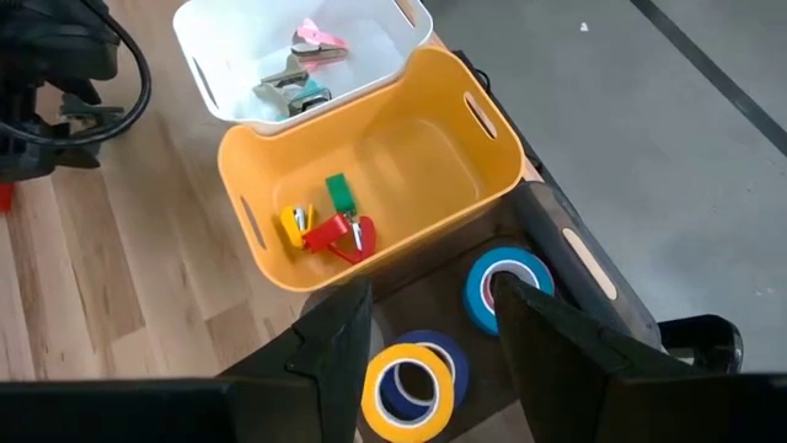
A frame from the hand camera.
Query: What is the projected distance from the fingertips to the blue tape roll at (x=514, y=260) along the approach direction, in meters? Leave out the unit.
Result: 0.163
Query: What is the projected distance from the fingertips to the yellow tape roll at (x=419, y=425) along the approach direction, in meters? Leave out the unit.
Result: 0.092
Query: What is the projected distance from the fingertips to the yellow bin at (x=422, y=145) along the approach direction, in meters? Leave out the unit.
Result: 0.281
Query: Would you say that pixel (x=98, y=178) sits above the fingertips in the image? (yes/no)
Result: yes
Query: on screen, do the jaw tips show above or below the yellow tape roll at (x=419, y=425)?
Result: above
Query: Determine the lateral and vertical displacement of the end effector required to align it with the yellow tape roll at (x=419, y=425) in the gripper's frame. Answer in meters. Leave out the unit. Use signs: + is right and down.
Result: (0.001, 0.152)
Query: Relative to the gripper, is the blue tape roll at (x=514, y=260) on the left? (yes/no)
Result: no
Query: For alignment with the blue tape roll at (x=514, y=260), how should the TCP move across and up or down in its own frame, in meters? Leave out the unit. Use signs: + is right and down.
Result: (0.071, 0.072)
